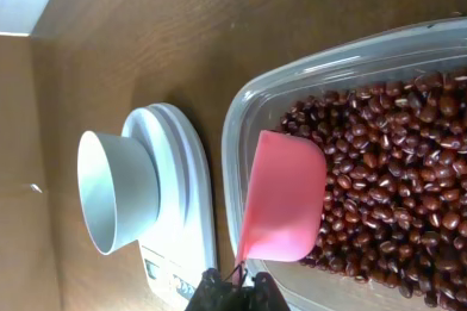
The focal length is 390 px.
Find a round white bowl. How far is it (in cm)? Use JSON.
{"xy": [118, 181], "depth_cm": 33.2}
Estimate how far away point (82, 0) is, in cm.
64.3
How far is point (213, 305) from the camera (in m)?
0.07
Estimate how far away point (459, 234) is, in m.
0.15
